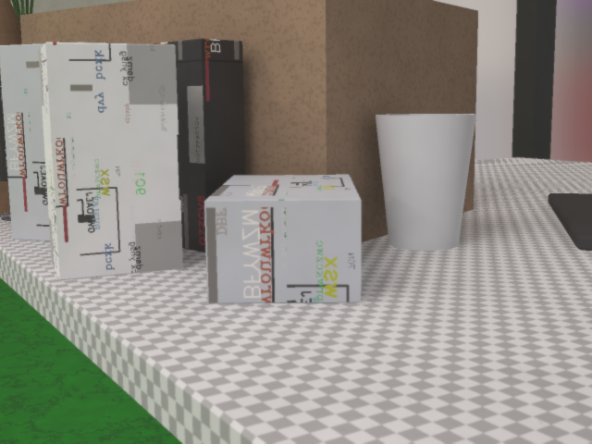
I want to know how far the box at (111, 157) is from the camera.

roughly 536mm

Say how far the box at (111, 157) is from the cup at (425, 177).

roughly 247mm

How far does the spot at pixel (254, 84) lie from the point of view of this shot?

roughly 645mm

